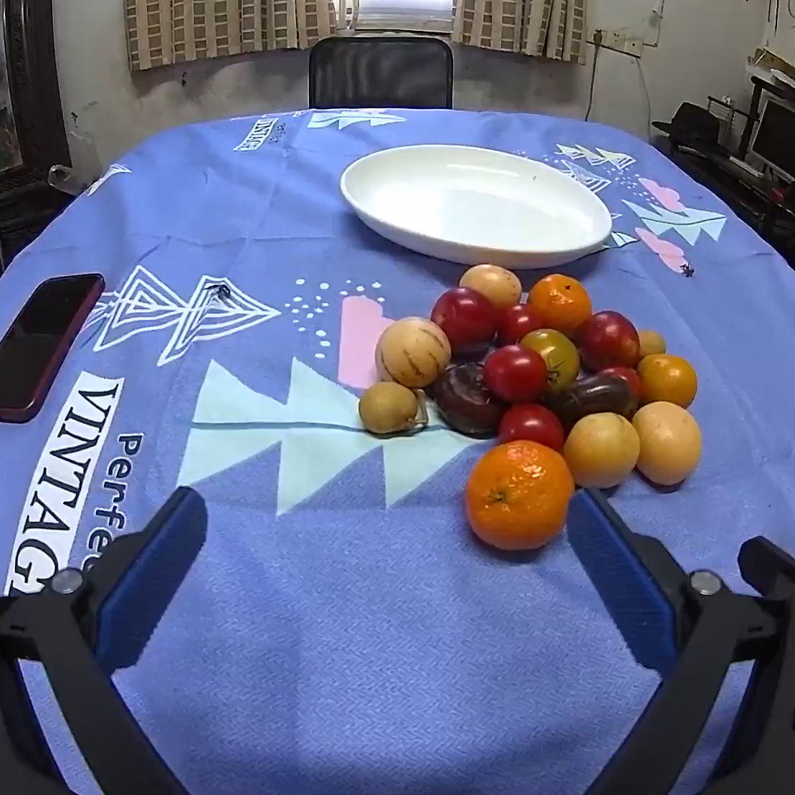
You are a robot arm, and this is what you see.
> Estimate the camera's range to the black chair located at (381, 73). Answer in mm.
1100 mm
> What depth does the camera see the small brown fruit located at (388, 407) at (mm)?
212 mm
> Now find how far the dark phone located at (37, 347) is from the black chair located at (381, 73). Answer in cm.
121.9 cm
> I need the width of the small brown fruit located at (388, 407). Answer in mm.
30 mm
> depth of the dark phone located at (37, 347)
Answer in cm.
25.5 cm
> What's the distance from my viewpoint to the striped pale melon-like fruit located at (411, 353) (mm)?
224 mm
